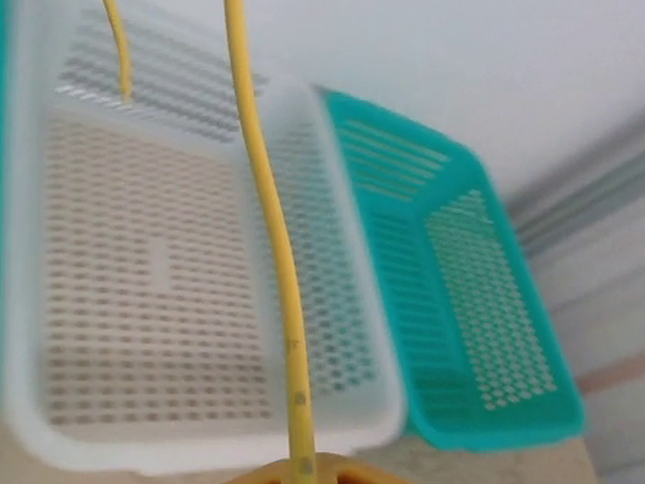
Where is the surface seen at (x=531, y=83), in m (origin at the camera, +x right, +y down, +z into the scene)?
(0.258, -0.196, 0.719)

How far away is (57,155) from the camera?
0.441m

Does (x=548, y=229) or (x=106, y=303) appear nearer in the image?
(x=106, y=303)

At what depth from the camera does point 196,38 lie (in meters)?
0.476

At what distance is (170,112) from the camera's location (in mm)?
513

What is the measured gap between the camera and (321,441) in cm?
34.0

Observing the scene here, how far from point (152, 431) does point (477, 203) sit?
1.554 ft

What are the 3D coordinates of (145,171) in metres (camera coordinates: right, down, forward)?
(-0.154, -0.061, 0.490)

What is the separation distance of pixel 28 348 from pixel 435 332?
474 millimetres

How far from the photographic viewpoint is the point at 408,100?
2.277 ft

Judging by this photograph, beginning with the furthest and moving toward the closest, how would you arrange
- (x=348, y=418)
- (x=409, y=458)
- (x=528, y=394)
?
(x=528, y=394) → (x=409, y=458) → (x=348, y=418)

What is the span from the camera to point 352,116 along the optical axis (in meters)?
0.589

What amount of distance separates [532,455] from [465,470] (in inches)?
5.23

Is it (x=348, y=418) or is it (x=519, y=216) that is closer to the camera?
(x=348, y=418)

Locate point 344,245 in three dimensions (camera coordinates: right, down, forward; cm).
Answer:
(1.8, 0.3, 46.7)

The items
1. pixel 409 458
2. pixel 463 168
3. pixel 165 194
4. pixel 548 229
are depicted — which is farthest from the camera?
pixel 548 229

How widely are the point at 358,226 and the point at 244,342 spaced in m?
0.136

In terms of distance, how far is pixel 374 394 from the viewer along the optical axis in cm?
40.7

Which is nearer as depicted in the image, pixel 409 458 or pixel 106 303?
pixel 106 303

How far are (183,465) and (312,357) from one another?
185mm

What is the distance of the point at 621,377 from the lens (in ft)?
2.600

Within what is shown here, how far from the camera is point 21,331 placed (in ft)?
0.854

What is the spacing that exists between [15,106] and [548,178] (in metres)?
0.808
